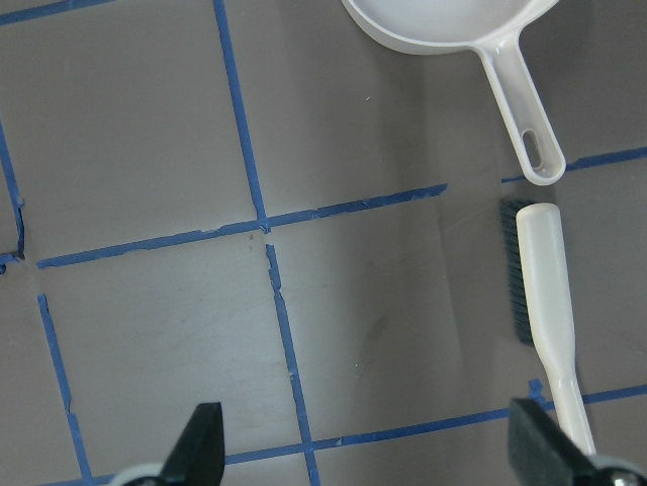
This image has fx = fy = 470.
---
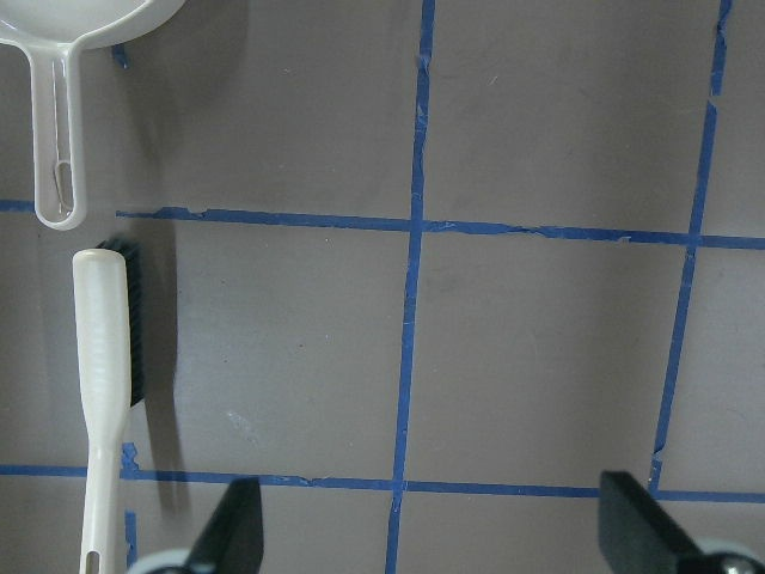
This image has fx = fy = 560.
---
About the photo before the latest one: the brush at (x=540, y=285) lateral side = Right.
